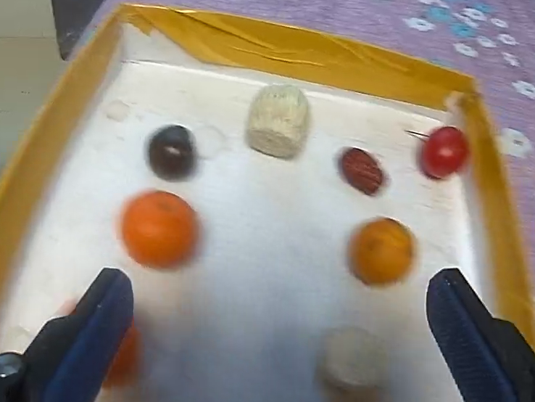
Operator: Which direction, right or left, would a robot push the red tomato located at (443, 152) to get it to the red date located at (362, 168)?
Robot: left
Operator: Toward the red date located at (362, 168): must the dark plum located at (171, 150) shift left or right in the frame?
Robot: right
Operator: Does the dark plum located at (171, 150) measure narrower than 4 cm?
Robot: yes
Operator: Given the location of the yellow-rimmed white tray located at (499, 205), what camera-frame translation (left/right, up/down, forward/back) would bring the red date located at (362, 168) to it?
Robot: 6.9 cm right / 1.9 cm down / 2.4 cm back
